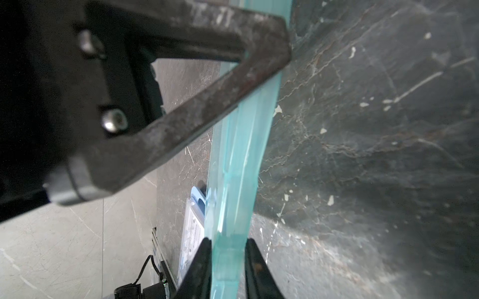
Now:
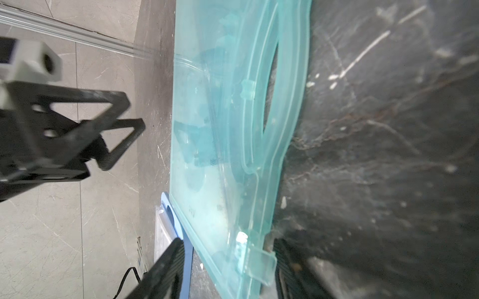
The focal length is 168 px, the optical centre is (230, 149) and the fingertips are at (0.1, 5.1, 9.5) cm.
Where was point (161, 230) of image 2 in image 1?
[193, 220]
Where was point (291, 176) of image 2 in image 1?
[340, 178]
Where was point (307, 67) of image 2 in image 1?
[362, 90]
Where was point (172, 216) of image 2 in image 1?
[204, 208]
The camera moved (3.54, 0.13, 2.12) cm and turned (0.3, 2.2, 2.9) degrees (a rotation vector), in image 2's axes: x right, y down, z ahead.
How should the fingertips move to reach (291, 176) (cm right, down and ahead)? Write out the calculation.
In image 1: (340, 178)
Lens distortion: small
Without the rotation = (340, 178) rotated by (-0.3, -2.2, -2.9) degrees = (332, 173)
Disparity in x = 332 − 291 = 41 px
Pixels from centre = 332 − 230 = 102 px
Depth = (focal length × move right − pixels from centre × move ahead) / disparity = (168 × 3.54 − 102 × 2.12) / 41 = (594.72 − 216.24) / 41 = 378.48 / 41 = 9.2 cm
Right of the camera = (x − centre x) × depth / focal length = (291 − 230) × 9.2 / 168 = 3.3 cm
Down from the camera = (y − centre y) × depth / focal length = (176 − 149) × 9.2 / 168 = 1.5 cm
From the fingertips = (right, down, depth) − fingertips = (3.3, 1.5, 9.2) − (0.1, 5.1, 9.5) = (3.2, -3.6, -0.3) cm
Between the fingers? no
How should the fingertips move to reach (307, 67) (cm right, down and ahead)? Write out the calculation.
In image 1: (362, 90)
Lens distortion: small
Without the rotation = (362, 90) rotated by (-0.3, -2.2, -2.9) degrees = (349, 86)
Disparity in x = 349 − 307 = 42 px
Pixels from centre = 349 − 230 = 119 px
Depth = (focal length × move right − pixels from centre × move ahead) / disparity = (168 × 3.54 − 119 × 2.12) / 42 = (594.72 − 252.28) / 42 = 342.44 / 42 = 8.2 cm
Right of the camera ≈ 3.8 cm
Down from the camera ≈ -3.8 cm
From the fingertips = (right, down, depth) − fingertips = (3.8, -3.8, 8.2) − (0.1, 5.1, 9.5) = (3.7, -8.9, -1.3) cm
Between the fingers? no
